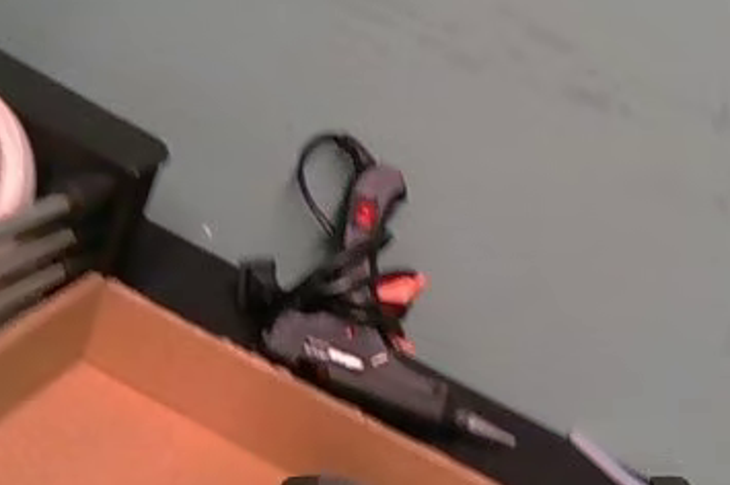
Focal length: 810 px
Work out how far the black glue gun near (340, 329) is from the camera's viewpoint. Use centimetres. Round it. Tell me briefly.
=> Close to 36 cm.
